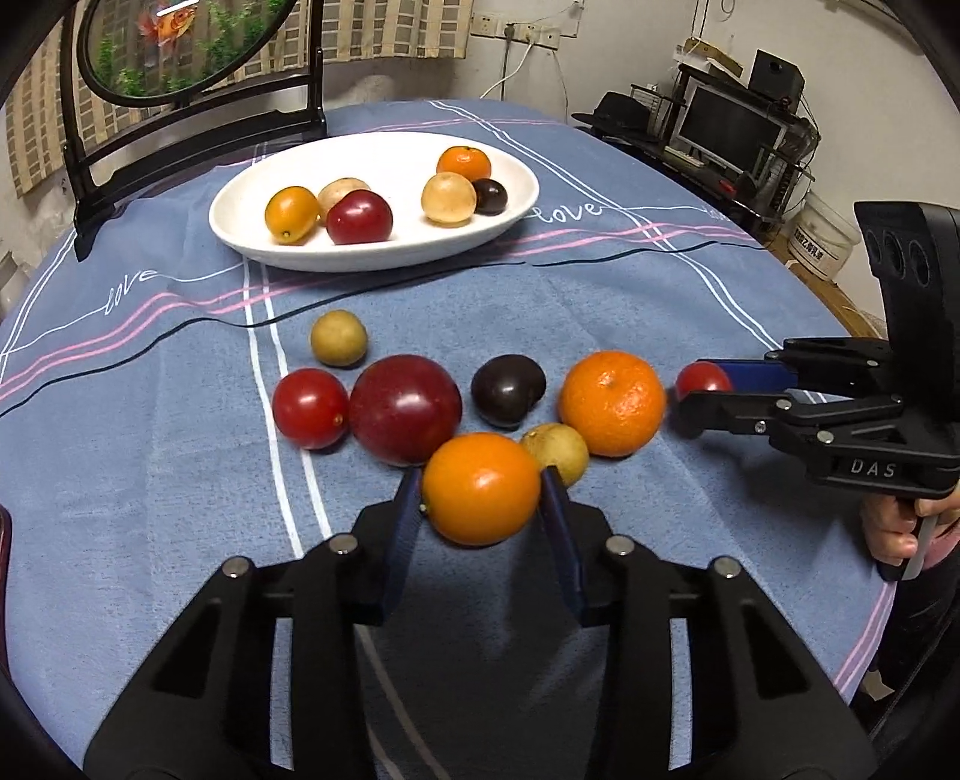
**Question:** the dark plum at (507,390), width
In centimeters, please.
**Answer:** 2.7

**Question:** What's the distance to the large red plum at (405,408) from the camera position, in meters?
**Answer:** 0.118

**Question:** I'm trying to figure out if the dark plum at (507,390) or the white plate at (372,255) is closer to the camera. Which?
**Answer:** dark plum

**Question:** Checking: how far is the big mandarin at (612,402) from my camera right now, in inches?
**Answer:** 5.3

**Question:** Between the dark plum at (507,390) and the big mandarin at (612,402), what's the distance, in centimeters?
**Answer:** 4.1

